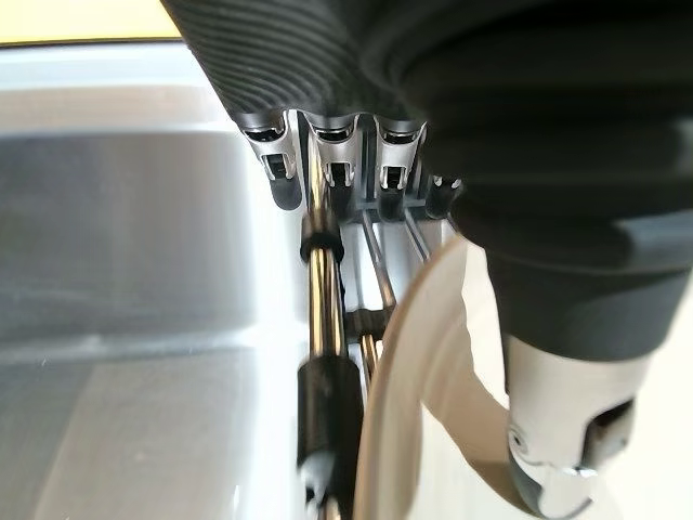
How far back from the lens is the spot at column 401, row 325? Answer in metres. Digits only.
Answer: 0.11
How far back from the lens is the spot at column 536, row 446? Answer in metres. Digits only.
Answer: 0.08
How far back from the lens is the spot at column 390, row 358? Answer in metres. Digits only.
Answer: 0.10
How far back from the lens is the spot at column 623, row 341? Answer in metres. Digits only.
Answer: 0.06
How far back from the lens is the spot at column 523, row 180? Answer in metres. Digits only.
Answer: 0.05
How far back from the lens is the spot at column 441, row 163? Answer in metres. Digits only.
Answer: 0.06
